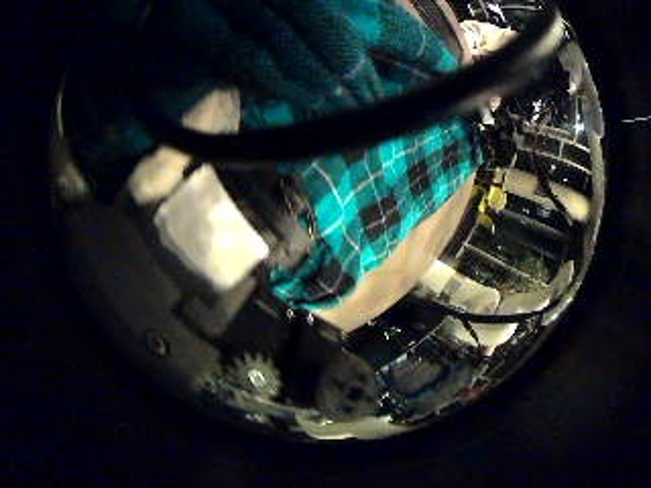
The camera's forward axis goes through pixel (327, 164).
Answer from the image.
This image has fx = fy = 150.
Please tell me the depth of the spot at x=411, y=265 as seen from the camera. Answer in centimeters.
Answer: The spot at x=411, y=265 sits about 25.1 cm away.
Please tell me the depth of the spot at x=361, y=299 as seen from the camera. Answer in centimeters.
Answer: The spot at x=361, y=299 sits about 20.5 cm away.
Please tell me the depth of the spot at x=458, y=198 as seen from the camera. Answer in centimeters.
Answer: The spot at x=458, y=198 sits about 28.7 cm away.
